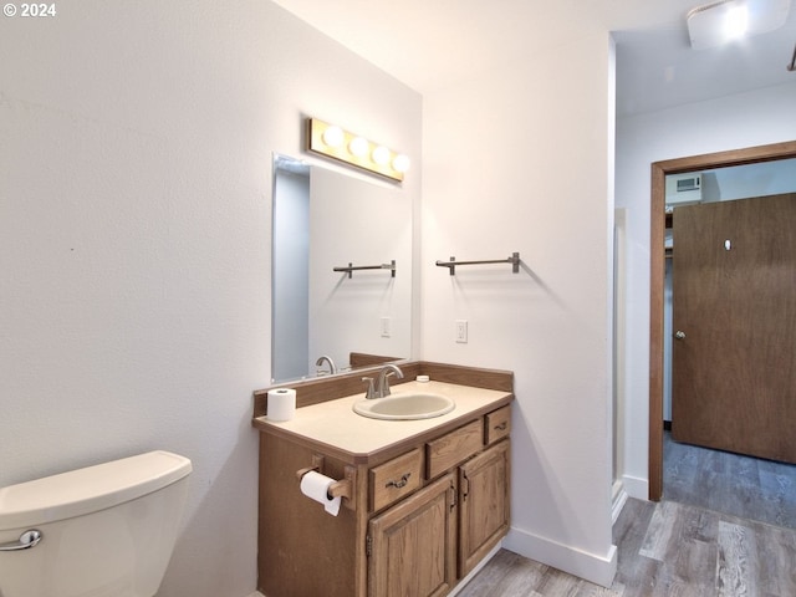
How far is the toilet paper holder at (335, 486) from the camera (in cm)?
128.6
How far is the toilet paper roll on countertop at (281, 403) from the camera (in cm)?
157.6
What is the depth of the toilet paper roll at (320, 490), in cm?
127.4
